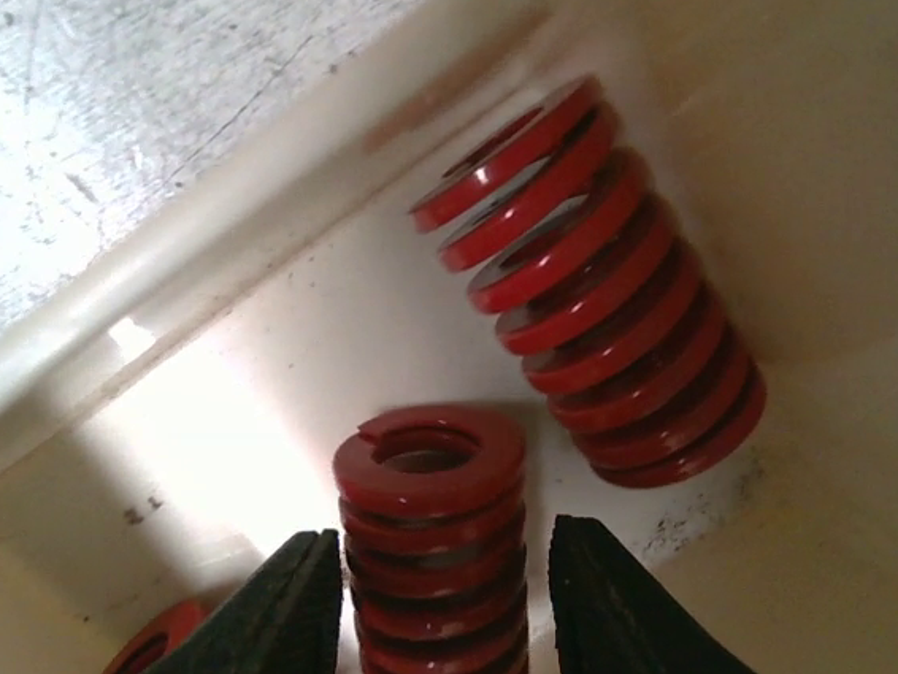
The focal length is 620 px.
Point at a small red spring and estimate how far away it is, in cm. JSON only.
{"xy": [598, 295], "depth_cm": 7.9}
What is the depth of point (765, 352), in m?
0.11
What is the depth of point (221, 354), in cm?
10.2
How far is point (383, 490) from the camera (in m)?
0.09
